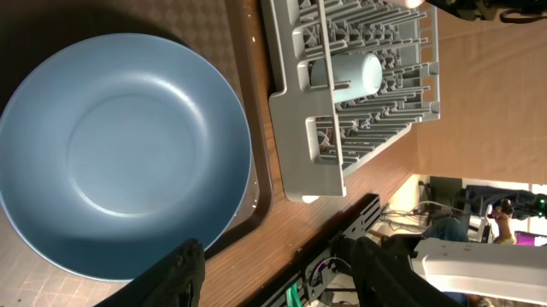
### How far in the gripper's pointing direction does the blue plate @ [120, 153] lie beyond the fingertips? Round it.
about 16 centimeters

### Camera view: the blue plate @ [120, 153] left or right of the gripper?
left

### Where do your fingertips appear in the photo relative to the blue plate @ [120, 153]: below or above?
below

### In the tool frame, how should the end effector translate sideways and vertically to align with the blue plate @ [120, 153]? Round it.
left by 14 centimeters / down by 4 centimeters

